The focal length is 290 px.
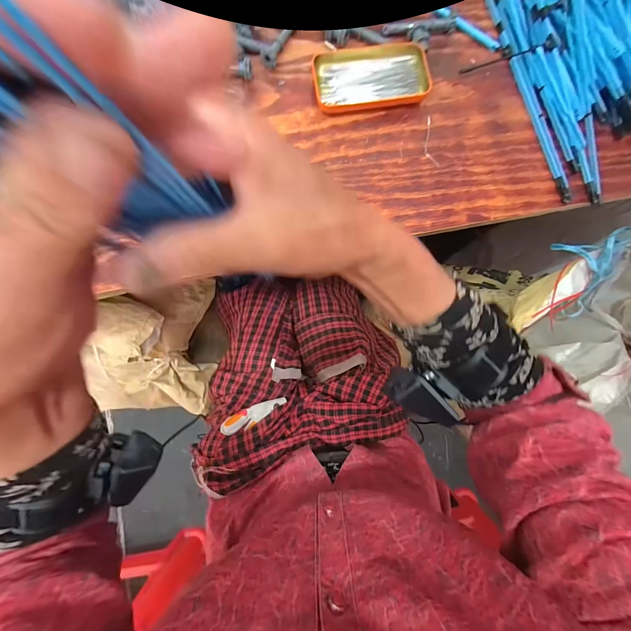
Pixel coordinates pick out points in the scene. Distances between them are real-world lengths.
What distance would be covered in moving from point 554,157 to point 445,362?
358 mm

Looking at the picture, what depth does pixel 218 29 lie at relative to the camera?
0.240 feet

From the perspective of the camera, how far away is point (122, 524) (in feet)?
3.24

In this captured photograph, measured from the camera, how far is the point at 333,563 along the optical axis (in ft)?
0.79

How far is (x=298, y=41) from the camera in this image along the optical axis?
0.39 metres

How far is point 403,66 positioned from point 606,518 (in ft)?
1.64

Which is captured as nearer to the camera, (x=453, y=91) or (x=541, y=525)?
(x=541, y=525)

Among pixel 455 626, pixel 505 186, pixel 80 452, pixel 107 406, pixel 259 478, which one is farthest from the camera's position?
pixel 107 406

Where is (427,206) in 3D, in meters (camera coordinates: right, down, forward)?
(0.140, -0.136, 0.367)

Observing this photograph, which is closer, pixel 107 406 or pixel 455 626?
pixel 455 626

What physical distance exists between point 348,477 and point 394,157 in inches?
16.73

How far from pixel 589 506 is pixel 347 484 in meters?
0.27

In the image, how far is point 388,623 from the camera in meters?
0.19

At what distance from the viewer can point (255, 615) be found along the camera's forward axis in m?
0.21

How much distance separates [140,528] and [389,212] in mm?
1274

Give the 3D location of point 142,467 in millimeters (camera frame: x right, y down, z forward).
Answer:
(-130, 115, 221)

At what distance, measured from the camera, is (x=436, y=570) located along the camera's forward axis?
0.702ft

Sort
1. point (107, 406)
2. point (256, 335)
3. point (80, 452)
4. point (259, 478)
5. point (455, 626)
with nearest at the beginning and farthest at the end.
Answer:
1. point (455, 626)
2. point (80, 452)
3. point (259, 478)
4. point (256, 335)
5. point (107, 406)

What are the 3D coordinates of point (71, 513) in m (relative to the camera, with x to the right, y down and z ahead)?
(-0.179, 0.145, 0.215)

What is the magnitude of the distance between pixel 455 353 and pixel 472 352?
12 millimetres

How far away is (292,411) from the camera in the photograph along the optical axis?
1.638 feet

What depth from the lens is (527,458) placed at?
0.655 ft

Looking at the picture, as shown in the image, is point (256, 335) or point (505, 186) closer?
point (505, 186)
